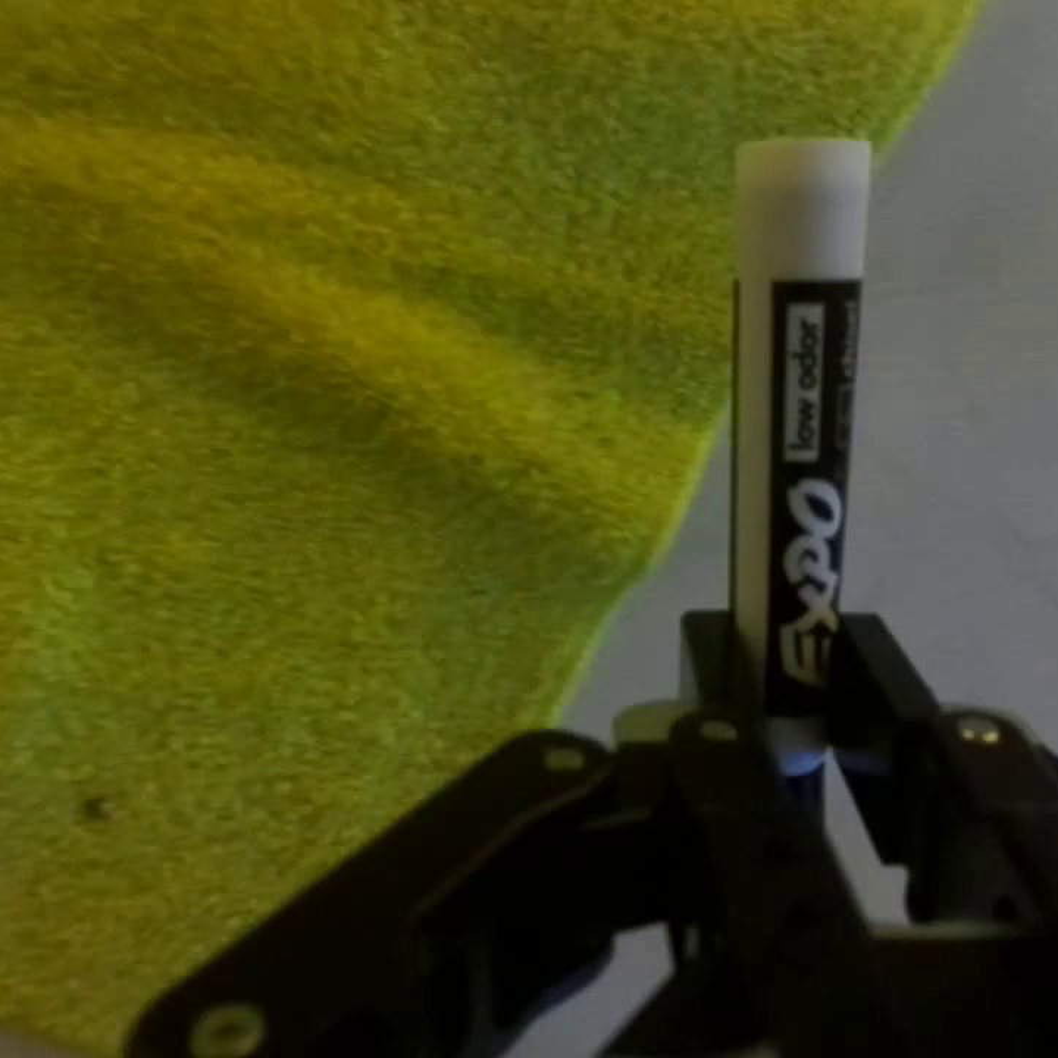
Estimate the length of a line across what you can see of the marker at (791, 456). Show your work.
Actual size ≈ 1.5 cm
Edges: (732, 454), (847, 459)
Size in the image = √((847 − 732)² + (459 − 454)²) = 115 px
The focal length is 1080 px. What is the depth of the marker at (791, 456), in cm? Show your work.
Distance from the camera = focal length × actual size / size in the image = 1080 × 1.5 / 115 = 14.1 cm
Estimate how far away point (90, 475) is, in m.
0.206
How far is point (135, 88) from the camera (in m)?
0.188
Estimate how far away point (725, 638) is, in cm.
15.7
